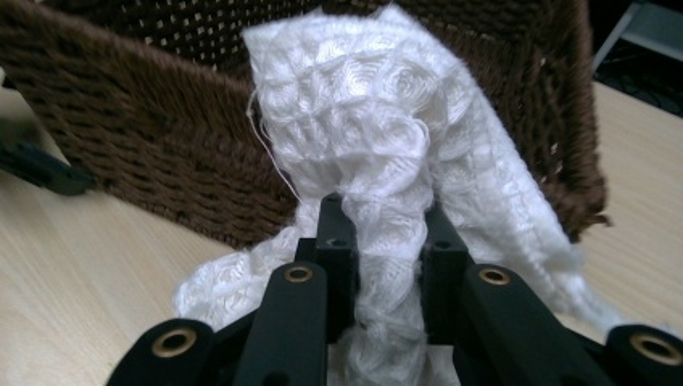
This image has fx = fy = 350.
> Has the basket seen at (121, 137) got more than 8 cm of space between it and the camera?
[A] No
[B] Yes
B
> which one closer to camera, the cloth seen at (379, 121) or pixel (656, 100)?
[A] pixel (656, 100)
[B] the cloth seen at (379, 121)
B
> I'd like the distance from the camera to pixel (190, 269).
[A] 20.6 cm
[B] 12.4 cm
A
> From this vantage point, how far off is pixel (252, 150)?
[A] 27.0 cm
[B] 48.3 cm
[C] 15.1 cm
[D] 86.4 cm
C
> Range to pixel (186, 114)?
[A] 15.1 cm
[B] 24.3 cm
A
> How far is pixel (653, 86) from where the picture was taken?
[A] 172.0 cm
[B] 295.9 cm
A
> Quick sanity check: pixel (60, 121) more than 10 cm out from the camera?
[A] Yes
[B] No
A
